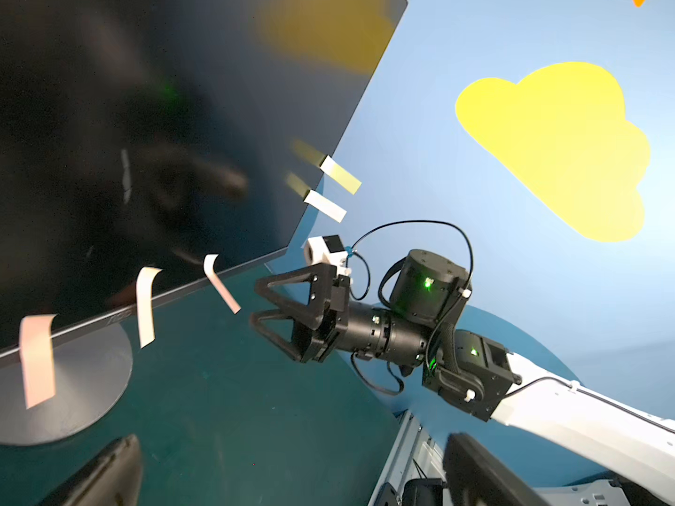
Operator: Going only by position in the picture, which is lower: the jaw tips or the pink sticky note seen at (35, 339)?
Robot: the jaw tips
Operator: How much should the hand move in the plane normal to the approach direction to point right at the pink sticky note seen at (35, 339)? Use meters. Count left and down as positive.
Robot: (+0.186, +0.061)
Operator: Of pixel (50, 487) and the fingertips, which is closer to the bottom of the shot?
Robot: pixel (50, 487)
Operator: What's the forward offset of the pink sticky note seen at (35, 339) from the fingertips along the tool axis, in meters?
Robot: 0.117
